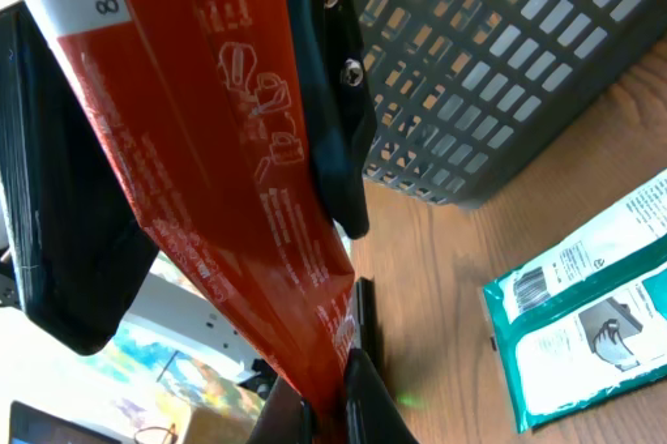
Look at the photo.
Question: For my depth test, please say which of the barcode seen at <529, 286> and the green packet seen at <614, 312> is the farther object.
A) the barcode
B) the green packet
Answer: A

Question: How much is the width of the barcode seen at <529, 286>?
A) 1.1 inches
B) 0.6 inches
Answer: A

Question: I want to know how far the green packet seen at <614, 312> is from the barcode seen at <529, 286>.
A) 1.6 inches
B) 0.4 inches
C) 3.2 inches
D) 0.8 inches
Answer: C

